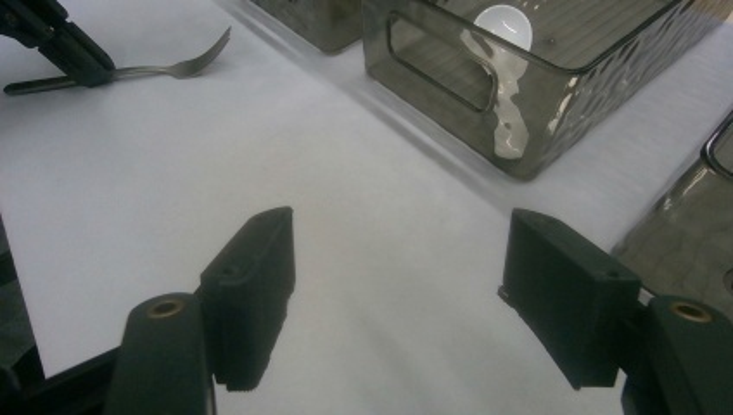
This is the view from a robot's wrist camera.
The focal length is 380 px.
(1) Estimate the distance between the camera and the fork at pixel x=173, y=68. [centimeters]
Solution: 30.4 centimetres
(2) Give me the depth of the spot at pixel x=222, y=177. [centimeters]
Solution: 23.7 centimetres
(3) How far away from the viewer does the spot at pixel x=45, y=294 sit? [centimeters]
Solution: 19.8 centimetres
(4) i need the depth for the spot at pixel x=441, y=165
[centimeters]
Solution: 23.1 centimetres
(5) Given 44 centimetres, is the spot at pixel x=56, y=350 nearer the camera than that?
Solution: yes
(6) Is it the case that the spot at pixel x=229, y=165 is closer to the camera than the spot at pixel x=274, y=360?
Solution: no
